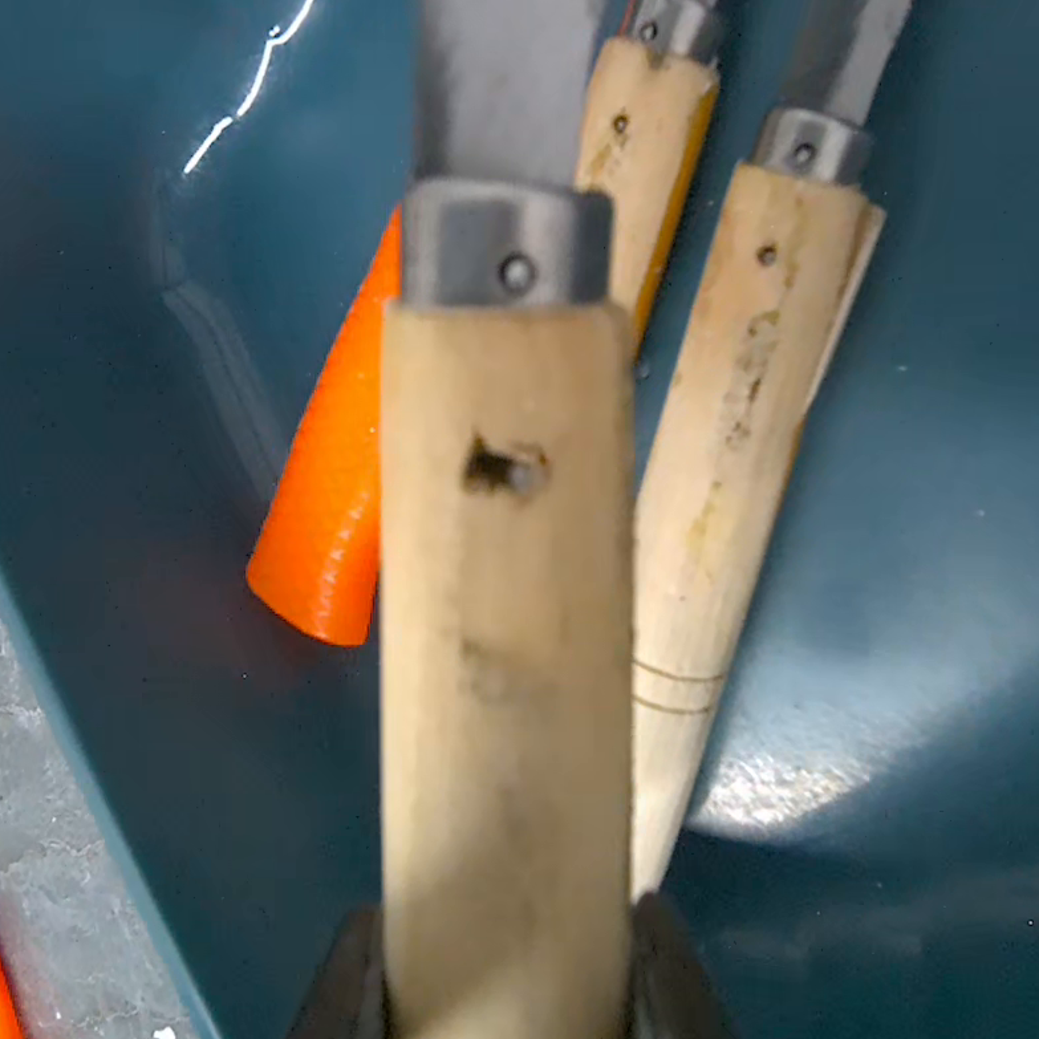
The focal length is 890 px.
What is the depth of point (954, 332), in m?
0.14
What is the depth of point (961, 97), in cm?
13.4
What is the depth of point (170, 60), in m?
0.19
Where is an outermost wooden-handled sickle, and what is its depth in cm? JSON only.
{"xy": [799, 224], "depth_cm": 13.0}
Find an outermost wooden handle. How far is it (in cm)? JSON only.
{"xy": [507, 401], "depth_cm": 6.3}
